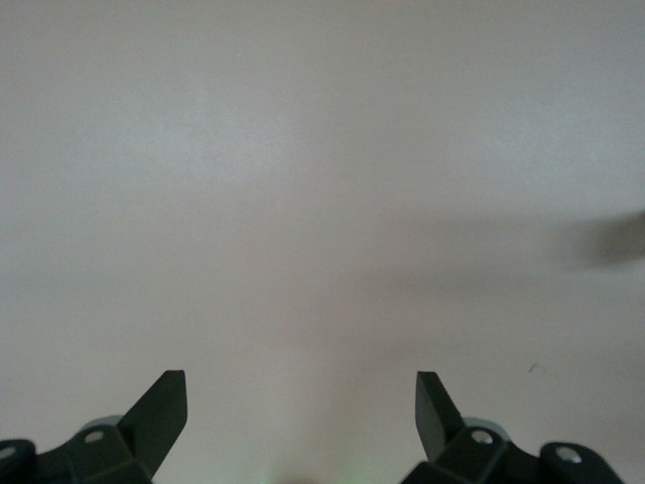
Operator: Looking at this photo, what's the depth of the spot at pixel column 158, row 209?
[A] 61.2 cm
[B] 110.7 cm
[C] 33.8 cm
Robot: [A]
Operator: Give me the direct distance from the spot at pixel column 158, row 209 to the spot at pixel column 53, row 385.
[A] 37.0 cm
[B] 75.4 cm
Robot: [A]
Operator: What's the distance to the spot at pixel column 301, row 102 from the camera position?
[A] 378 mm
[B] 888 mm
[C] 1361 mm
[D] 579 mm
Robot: [D]
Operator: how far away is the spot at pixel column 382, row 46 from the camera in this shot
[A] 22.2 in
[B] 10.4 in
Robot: [A]
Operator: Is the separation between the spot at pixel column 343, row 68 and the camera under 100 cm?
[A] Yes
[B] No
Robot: [A]
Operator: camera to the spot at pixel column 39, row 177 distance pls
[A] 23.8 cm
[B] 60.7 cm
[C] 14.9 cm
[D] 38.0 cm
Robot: [B]
